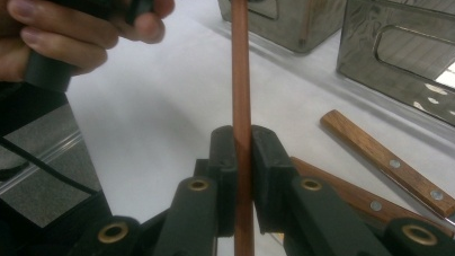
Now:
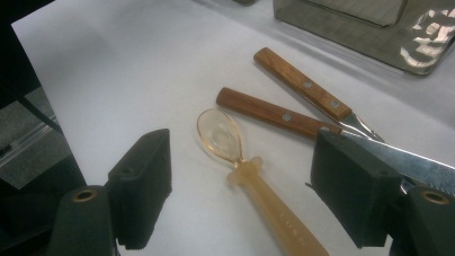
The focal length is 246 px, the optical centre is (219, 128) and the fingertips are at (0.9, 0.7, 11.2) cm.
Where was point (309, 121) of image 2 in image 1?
[406, 214]
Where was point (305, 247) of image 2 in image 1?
out of view
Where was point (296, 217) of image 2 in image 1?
out of view
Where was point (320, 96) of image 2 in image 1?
[415, 181]
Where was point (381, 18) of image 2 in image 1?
out of view
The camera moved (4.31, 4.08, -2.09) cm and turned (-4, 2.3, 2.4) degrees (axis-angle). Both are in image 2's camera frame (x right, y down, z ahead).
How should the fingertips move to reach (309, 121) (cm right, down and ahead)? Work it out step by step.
In image 1: (406, 214)
Lens distortion: small
Corrected for the turn = (406, 214) rotated by (4, -2.3, -2.4) degrees = (390, 186)
Parallax in x = 390 - 309 = 81 px
Pixels from centre = 390 - 219 = 171 px
Depth = (focal length * move right - pixels from centre * move ahead) / parallax = (246 * 4.31 - 171 * (-2.09)) / 81 = (1060.26 - (-357.39)) / 81 = 1417.65 / 81 = 17.5 cm
Right of the camera = (x - centre x) * depth / focal length = (309 - 219) * 17.5 / 246 = 6.4 cm
Down from the camera = (y - centre y) * depth / focal length = (121 - 128) * 17.5 / 246 = -0.5 cm
From the fingertips = (right, down, depth) - fingertips = (6.4, -0.5, 17.5) - (0.9, 0.7, 11.2) = (5.5, -1.2, 6.3) cm
Between the fingers? no
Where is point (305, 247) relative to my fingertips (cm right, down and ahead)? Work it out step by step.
In image 1: out of view, so can't triangulate
Depth by eye: about 13.0 cm
Right of the camera = (x - centre x) * depth / focal length = (305 - 219) * 13.0 / 246 = 4.5 cm
Down from the camera = (y - centre y) * depth / focal length = (247 - 128) * 13.0 / 246 = 6.3 cm
From the fingertips = (right, down, depth) - fingertips = (4.5, 6.3, 13.0) - (0.9, 0.7, 11.2) = (3.6, 5.6, 1.8) cm
Between the fingers? no
